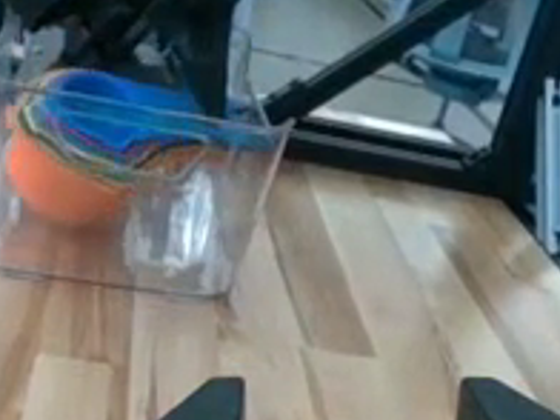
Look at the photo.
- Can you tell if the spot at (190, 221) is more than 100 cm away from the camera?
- nope
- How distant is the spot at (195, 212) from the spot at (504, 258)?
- 28.8 cm
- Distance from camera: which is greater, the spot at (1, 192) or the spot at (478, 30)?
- the spot at (478, 30)
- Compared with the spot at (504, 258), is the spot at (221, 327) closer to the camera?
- yep
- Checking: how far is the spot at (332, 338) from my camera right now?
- 51.3 cm
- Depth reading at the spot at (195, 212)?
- 50.2 cm
